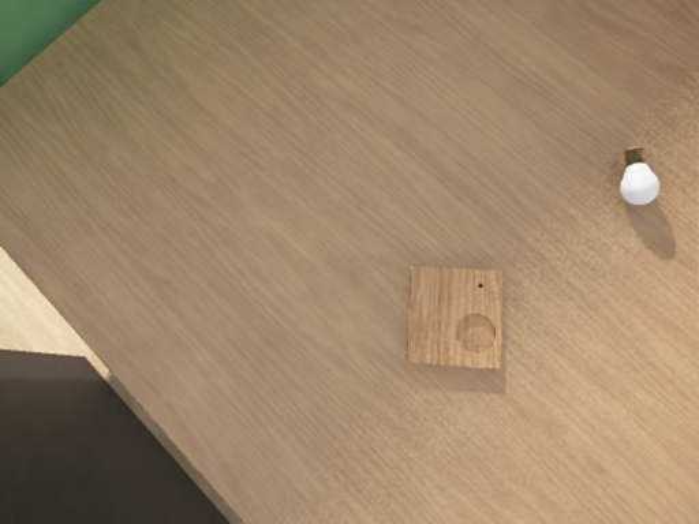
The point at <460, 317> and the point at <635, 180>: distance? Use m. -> 0.198
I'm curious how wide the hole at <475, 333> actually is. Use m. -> 0.034
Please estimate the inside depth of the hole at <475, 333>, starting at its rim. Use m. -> 0.005
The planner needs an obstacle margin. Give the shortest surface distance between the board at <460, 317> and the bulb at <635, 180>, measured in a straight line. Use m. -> 0.131
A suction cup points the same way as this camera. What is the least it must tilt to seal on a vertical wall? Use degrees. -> 78
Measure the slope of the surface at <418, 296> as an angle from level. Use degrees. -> 1
